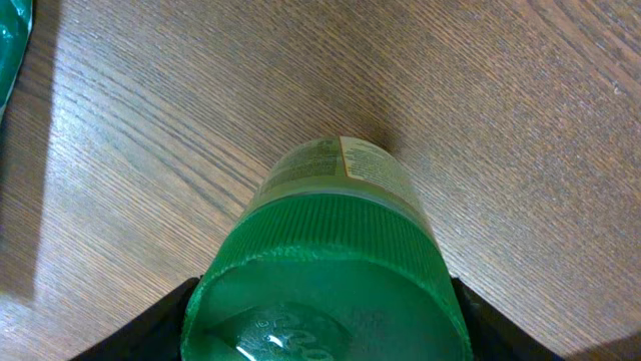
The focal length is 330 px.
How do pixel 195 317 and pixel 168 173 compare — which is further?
pixel 168 173

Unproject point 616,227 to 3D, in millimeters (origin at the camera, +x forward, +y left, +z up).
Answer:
(163, -151, -24)

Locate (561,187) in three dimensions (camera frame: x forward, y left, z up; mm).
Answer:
(160, -121, -4)

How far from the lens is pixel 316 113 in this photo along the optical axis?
0.161 metres

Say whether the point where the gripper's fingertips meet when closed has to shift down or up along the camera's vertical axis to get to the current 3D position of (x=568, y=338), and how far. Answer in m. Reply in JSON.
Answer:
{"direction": "down", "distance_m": 0.055}

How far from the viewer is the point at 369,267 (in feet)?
0.211

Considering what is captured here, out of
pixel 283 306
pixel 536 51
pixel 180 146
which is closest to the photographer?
pixel 283 306

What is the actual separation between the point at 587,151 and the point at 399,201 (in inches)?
4.94

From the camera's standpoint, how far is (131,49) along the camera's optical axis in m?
0.161

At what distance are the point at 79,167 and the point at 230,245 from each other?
15.6 cm

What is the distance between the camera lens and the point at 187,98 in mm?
165

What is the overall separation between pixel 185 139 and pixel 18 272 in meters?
0.149

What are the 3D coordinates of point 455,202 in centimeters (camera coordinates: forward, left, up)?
(16.7, -7.1, -1.2)

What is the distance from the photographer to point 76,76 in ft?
0.548

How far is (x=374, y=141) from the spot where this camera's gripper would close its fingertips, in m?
0.091

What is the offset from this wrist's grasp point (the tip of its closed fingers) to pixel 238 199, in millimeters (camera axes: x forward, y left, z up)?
(82, 43, 24)

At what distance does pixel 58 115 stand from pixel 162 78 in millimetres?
65

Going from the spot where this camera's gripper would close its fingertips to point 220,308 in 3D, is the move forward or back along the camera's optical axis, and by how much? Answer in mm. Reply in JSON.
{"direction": "back", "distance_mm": 24}

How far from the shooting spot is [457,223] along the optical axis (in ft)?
0.557

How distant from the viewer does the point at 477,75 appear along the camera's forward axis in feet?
0.493

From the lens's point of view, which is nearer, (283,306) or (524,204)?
(283,306)

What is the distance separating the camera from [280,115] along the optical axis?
16.3cm

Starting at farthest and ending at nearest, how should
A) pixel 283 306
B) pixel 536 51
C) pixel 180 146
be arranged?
pixel 180 146 → pixel 536 51 → pixel 283 306

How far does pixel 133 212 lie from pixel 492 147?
0.196m

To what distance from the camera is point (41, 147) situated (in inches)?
7.07

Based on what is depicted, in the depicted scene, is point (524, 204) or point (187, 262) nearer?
point (524, 204)
